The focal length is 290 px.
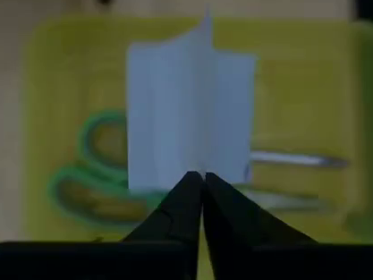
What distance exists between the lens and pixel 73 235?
7.34 inches

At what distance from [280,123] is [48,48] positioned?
6.54 inches

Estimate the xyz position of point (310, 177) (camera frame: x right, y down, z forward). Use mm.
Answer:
(86, 26, 205)

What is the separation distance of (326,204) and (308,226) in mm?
20

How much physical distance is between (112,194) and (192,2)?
0.465ft

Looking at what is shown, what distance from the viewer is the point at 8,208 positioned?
18.7 centimetres

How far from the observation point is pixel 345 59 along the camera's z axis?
212 millimetres

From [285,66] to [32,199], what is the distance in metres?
0.195

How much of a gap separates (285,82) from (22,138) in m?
0.184

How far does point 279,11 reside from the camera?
0.685 feet

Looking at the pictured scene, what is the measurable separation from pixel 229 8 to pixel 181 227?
0.183 metres

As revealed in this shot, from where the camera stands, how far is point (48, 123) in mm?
189

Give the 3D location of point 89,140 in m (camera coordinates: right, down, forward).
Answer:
(-0.063, 0.000, 0.187)

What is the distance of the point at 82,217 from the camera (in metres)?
0.181

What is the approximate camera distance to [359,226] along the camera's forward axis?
0.207 meters

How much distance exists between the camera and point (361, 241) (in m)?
0.202

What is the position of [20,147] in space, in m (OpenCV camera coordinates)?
(-0.110, 0.005, 0.187)

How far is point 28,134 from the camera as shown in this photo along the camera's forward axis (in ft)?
0.616
